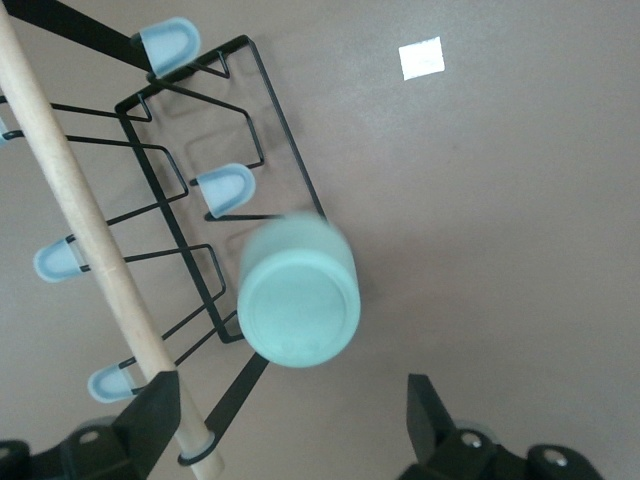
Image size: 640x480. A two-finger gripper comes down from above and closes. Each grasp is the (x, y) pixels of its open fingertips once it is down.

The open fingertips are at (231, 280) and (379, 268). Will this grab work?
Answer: Yes

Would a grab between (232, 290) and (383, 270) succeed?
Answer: Yes

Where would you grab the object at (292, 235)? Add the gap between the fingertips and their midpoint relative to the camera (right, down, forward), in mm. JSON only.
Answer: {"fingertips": [[238, 240], [369, 330]], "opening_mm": 90, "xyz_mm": [-11, 25, 220]}

